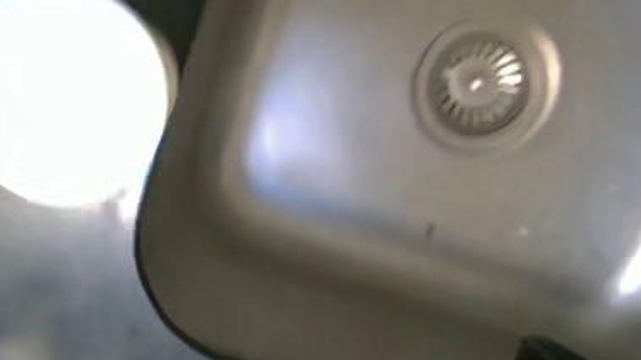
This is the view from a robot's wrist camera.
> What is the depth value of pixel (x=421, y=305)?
29.3 cm.
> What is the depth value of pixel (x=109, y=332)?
28.7 cm.
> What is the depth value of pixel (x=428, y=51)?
27.4 cm.
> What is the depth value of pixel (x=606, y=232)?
30.7 cm.
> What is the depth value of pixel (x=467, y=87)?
28.0 cm.
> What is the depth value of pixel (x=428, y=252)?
29.8 cm.
